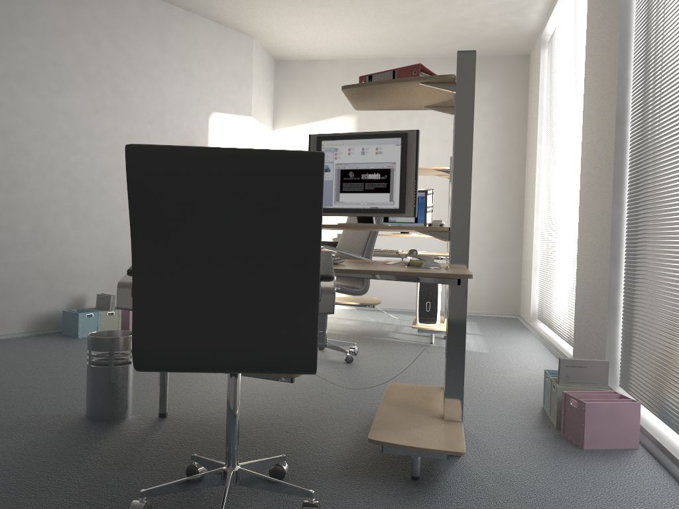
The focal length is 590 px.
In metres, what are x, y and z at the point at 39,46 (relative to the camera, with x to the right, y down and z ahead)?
(-2.34, -1.62, 4.58)

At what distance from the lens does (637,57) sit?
3037mm

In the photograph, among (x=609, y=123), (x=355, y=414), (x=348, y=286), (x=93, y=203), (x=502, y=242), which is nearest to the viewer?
(x=355, y=414)

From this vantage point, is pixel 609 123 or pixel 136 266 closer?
pixel 136 266

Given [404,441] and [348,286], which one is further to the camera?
[348,286]

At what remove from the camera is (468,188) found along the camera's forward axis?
225 cm

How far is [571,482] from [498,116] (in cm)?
534

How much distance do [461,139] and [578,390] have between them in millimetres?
1277

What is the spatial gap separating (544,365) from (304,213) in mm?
3111

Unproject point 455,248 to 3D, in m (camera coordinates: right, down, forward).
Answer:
(0.45, -0.02, 2.27)

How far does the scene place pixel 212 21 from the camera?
5.94m

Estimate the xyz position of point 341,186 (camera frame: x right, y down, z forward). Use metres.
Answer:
(0.01, -0.30, 2.64)

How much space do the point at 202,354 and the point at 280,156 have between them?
557 mm

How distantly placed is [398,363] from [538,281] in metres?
2.56

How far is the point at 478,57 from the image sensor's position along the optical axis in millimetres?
6760

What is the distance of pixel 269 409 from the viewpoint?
2.82 metres

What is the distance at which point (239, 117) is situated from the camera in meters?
6.28

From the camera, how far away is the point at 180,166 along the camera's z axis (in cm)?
144

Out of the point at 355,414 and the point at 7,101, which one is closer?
the point at 355,414

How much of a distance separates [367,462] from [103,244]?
3.70 m

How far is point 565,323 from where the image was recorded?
180 inches

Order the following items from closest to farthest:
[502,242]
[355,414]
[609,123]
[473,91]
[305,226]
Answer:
[305,226], [473,91], [355,414], [609,123], [502,242]

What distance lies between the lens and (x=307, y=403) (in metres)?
2.94
